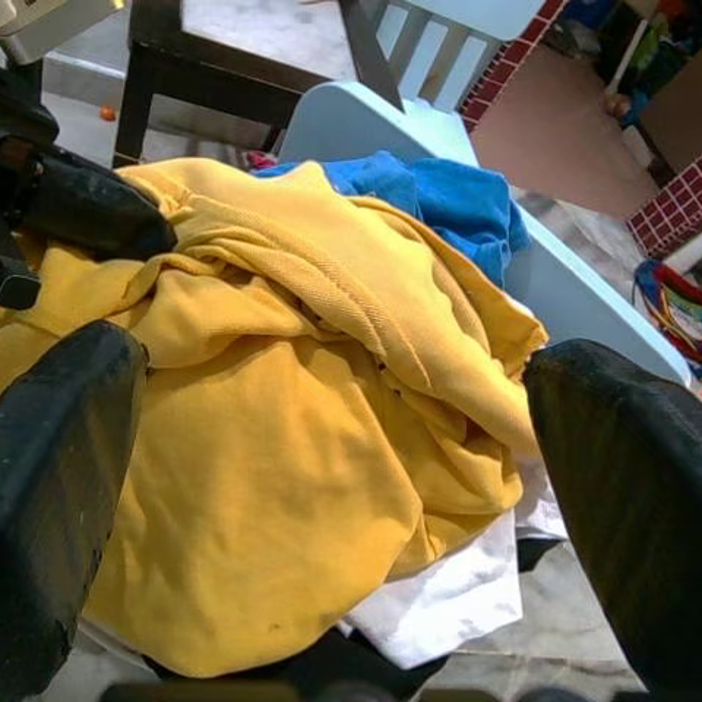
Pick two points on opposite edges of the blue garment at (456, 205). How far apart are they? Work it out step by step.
Real span: about 12.4 cm
Edge pixels: (372, 156), (525, 245)
Apparent span = sqrt((525 - 372)^2 + (245 - 156)^2) = 177 px
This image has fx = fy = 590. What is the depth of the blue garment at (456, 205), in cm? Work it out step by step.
Distance from the camera = focal length * real span / apparent span = 590 * 12.4 / 177 = 41.3 cm
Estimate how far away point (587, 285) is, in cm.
40.9
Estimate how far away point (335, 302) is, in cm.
21.7
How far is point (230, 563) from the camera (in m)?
0.207
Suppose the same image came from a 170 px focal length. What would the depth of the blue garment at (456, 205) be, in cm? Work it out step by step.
Distance from the camera = focal length * real span / apparent span = 170 * 12.4 / 177 = 11.9 cm
